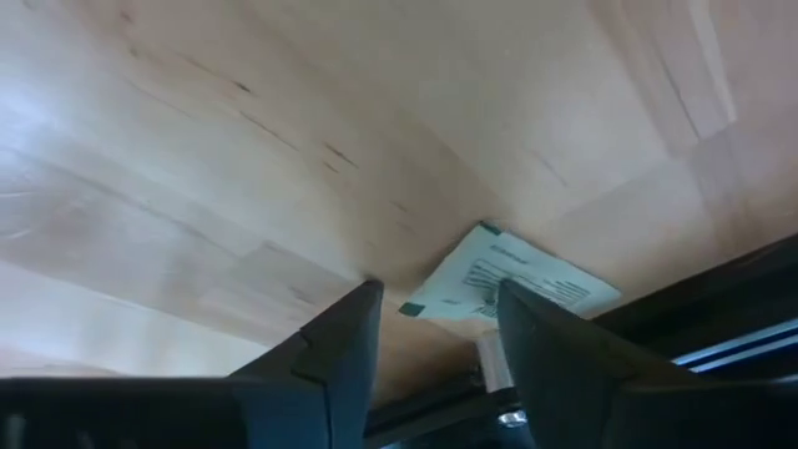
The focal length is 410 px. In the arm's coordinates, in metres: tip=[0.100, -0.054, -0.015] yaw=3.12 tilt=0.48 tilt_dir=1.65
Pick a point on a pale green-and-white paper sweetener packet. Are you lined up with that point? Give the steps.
Pale green-and-white paper sweetener packet: at (479, 268)
Going straight down, the gripper lands at: (439, 290)
Gap right in the picture: about 0.010 m
Gap up in the picture: about 0.009 m
Picture right, in the arm's axes = (cos(yaw), sin(yaw)) = (cos(3.12), sin(3.12)) = (-1.000, 0.022)
Picture up, in the arm's axes = (-sin(yaw), cos(yaw)) = (-0.022, -1.000)
Move = gap right * picture right + gap up * picture up = 0.010 * (-1.000, 0.022) + 0.009 * (-0.022, -1.000) = (-0.010, -0.009) m
Goal = tip + move = (0.100, -0.054) + (-0.010, -0.009) = (0.090, -0.063) m
Distance to move = sqrt((-0.010)^2 + (-0.009)^2) = 0.013 m
Lined up (within 0.02 m)? 0.013 < 0.02, so yes
